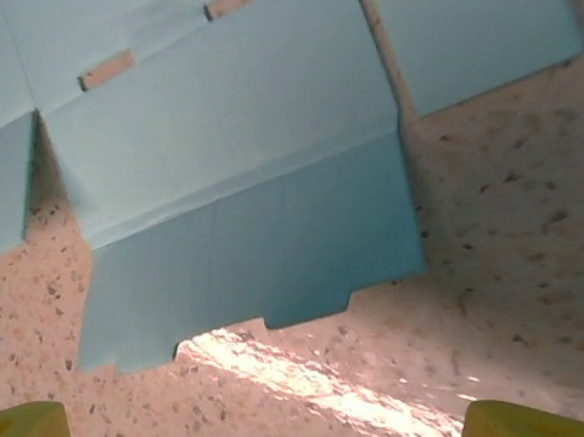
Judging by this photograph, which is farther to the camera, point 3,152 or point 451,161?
point 3,152

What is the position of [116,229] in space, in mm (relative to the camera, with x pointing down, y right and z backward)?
(3, -52, -163)

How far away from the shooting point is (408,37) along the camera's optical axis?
0.425ft

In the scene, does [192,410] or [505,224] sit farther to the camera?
[192,410]

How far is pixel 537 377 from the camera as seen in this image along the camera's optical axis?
0.13 m

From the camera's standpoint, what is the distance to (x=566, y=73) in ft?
0.39

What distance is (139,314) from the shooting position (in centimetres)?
15.9

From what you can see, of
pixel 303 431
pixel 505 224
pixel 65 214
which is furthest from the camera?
pixel 65 214

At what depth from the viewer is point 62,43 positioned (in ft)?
0.54

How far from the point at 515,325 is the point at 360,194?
0.05 meters

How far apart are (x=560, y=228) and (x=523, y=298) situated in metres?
0.02

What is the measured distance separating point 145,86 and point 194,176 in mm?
29

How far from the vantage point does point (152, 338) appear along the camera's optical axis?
15.9cm

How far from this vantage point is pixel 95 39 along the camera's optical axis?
15.9 centimetres

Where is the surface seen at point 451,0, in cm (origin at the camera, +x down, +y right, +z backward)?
(-4.8, 3.5, -12.6)

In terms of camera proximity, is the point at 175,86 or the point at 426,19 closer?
the point at 426,19

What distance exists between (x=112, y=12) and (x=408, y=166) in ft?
0.31

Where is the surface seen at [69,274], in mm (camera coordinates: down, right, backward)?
(17, -70, -171)

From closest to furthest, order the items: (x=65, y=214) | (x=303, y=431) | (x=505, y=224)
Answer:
(x=505, y=224) < (x=303, y=431) < (x=65, y=214)

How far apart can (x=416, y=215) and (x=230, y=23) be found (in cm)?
6.8

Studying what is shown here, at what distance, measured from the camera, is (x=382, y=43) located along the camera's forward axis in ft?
0.43

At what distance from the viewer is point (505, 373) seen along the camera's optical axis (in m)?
0.13
